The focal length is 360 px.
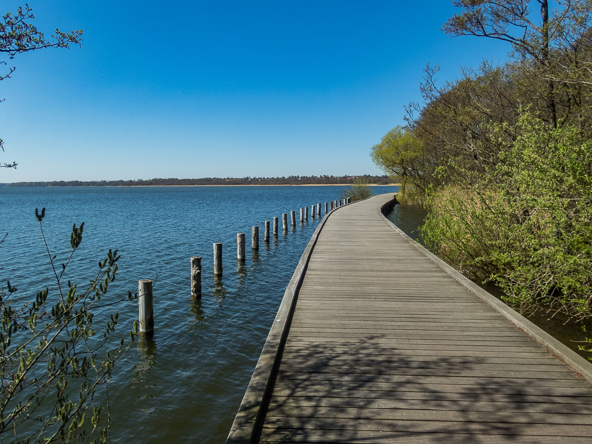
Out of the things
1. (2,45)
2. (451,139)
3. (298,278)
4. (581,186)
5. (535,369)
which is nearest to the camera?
(2,45)

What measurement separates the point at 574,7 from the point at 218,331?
33.0ft

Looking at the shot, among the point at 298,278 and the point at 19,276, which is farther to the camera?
the point at 19,276

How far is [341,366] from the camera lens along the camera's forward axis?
3.86 meters

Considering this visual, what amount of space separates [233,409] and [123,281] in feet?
24.3

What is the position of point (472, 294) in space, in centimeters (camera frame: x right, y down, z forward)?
(308, 127, 621)

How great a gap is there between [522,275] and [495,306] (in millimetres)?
1241

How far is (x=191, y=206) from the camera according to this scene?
47000 millimetres

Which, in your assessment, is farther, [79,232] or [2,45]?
[2,45]

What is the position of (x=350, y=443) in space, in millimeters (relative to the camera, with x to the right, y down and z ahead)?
(421, 1716, 2766)

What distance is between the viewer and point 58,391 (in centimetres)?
264

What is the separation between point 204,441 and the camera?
168 inches

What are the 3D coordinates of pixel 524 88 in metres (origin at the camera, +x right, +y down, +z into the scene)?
(5.65, -3.32, 8.83)

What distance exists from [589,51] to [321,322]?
841cm

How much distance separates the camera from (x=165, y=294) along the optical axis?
31.8 feet

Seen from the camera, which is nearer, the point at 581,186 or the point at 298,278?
the point at 581,186

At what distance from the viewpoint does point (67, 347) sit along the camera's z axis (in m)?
2.91

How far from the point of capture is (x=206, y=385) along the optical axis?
542 centimetres

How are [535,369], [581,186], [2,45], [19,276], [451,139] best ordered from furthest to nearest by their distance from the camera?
[451,139]
[19,276]
[581,186]
[535,369]
[2,45]

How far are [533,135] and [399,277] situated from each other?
3435 mm

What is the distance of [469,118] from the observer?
32.1 ft

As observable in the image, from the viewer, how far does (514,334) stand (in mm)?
4605

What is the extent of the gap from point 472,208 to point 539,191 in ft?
8.86
